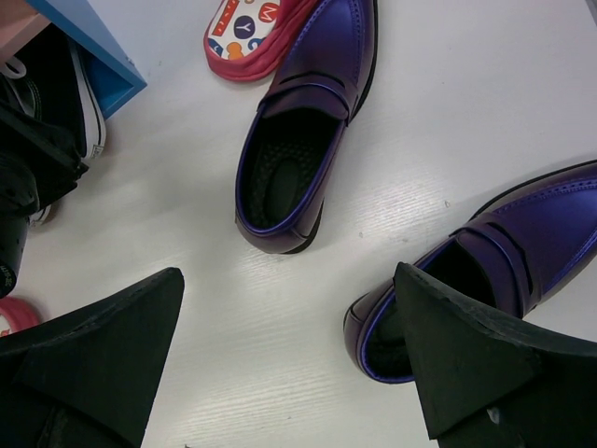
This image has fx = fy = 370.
point (105, 424) observed depth: 0.091 m
point (165, 80) distance to camera: 0.435 m
estimated 3D distance, point (275, 21) to point (379, 328): 0.320 m
point (512, 351) depth (from camera): 0.067 m
point (110, 327) camera range: 0.093 m
